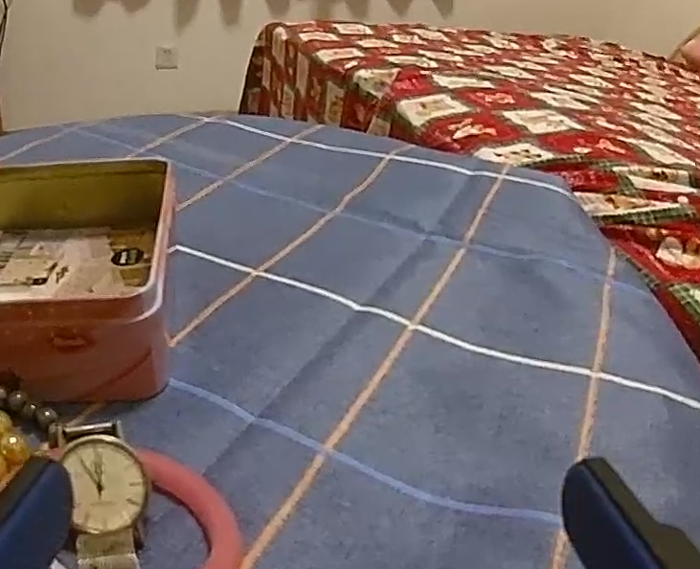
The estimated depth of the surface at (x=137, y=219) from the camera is 336 mm.
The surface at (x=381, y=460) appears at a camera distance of 205 mm.
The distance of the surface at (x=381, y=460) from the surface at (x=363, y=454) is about 7 mm.
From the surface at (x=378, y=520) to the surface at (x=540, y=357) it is 117 mm.
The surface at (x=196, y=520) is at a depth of 175 mm.
